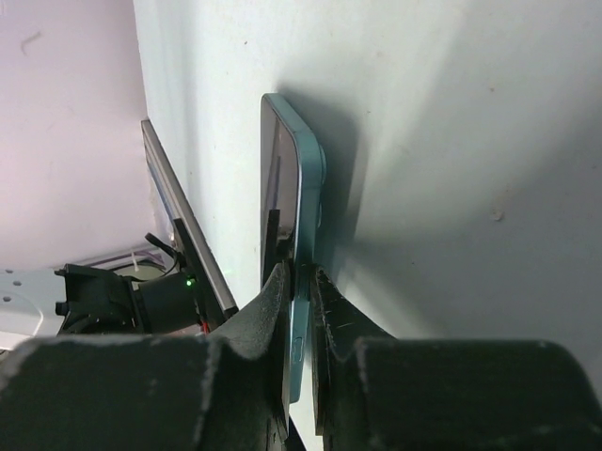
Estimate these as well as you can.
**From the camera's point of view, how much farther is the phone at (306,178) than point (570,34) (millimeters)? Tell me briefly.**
Approximately 60 mm.

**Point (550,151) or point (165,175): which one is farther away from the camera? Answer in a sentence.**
Point (165,175) is the farther one.

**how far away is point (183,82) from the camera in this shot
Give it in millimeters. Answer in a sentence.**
It's 306 mm away.

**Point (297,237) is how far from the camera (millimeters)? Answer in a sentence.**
Point (297,237) sits about 135 mm away.

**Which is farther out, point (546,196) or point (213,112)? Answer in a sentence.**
Point (213,112) sits farther back.

